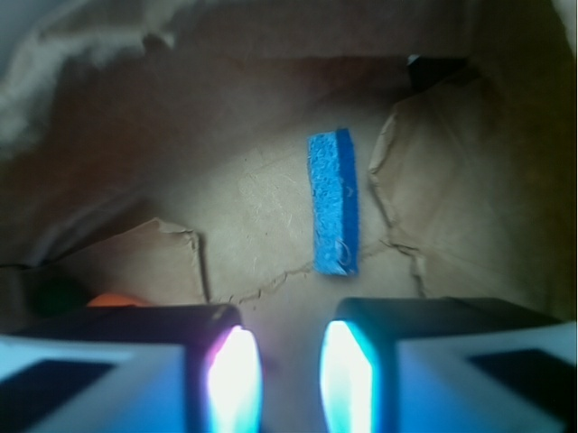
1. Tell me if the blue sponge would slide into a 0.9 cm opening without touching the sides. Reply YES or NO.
NO
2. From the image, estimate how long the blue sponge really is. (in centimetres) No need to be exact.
7
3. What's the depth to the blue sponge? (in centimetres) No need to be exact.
14
